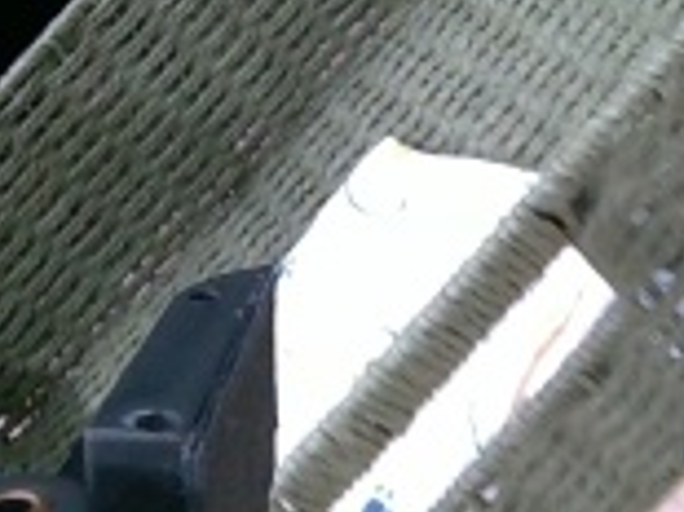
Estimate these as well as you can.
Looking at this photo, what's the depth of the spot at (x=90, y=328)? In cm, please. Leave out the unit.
45.6

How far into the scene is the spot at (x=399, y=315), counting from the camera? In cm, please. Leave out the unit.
33.5

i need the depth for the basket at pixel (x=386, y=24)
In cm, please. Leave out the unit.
45.1

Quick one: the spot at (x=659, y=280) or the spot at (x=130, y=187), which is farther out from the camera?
spot at (x=130, y=187)

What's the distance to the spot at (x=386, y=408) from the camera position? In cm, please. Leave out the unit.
19.9

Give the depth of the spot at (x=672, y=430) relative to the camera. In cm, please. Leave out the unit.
25.4

